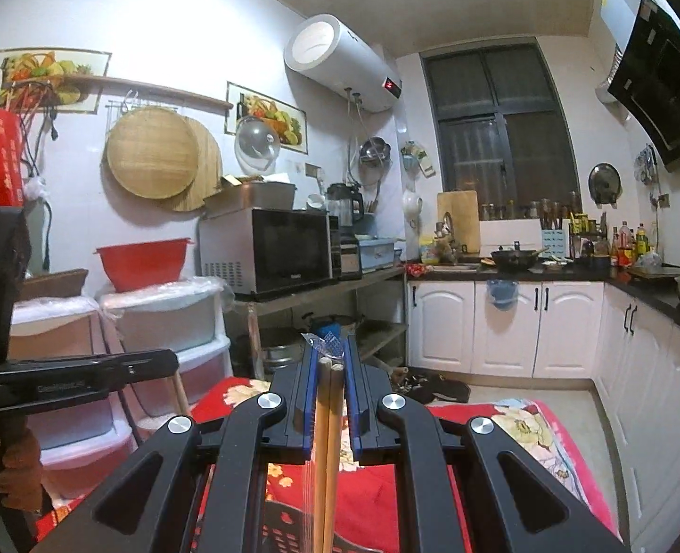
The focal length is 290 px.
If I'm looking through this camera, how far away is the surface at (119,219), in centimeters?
Estimated at 75.6 cm.
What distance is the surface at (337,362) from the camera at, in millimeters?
105 mm or so.
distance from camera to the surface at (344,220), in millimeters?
1287 mm from the camera.
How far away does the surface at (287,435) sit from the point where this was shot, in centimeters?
The surface at (287,435) sits about 6.7 cm away.
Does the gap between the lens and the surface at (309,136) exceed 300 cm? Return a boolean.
false
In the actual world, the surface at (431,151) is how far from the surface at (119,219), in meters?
2.159 m
